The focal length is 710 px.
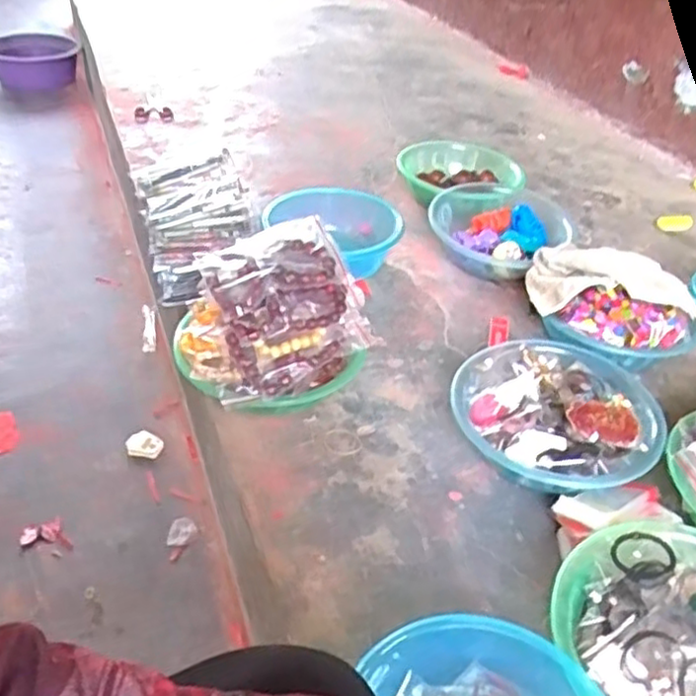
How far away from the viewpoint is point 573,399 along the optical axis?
2.629 ft

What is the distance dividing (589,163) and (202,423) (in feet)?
3.604

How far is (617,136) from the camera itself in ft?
5.469

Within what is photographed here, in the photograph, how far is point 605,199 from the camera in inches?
55.40

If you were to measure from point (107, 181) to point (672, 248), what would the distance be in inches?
48.34

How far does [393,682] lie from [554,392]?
375mm

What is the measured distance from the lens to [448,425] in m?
0.896

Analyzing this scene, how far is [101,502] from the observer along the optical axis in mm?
989

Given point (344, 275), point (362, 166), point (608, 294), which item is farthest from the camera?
point (362, 166)

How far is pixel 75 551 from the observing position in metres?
0.924

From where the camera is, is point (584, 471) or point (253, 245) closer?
point (584, 471)

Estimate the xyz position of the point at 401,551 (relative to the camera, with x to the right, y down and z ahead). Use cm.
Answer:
(5.6, 21.3, 73.8)

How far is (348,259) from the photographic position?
3.406 ft

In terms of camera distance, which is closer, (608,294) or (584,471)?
(584,471)

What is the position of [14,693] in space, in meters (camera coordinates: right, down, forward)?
(-0.127, 0.132, 0.269)

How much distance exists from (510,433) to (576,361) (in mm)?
153

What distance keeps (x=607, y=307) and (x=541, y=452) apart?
0.908 ft

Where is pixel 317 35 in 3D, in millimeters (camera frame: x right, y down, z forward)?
(-86, -880, 1989)

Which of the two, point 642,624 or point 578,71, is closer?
point 642,624

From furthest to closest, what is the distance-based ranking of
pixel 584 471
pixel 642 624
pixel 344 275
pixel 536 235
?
1. pixel 536 235
2. pixel 344 275
3. pixel 584 471
4. pixel 642 624

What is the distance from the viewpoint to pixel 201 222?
1.088 meters

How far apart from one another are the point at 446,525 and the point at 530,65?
159.9 cm

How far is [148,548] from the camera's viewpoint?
37.00 inches
